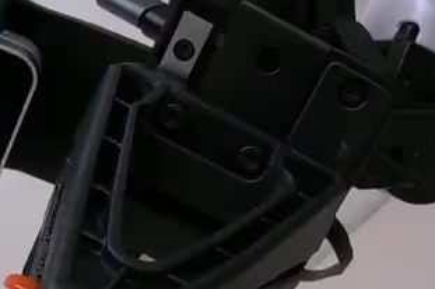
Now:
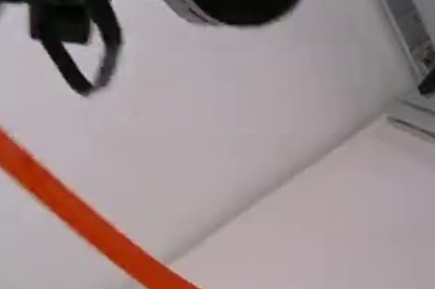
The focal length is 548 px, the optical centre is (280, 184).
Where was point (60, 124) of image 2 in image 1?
hidden
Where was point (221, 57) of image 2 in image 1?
hidden
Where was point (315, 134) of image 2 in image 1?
hidden
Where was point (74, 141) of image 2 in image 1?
hidden
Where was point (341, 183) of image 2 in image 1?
[418, 230]
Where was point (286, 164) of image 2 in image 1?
[357, 212]
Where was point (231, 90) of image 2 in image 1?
hidden
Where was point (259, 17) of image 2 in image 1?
moved
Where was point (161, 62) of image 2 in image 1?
hidden
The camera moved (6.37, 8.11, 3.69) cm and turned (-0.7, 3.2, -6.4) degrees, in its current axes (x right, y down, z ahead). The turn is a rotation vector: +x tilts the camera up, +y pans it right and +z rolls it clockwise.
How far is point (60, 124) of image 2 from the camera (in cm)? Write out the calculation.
In image 1: hidden, so can't triangulate
Estimated depth ≈ 78.4 cm
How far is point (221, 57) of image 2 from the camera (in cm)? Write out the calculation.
In image 1: hidden, so can't triangulate
Estimated depth ≈ 81.7 cm
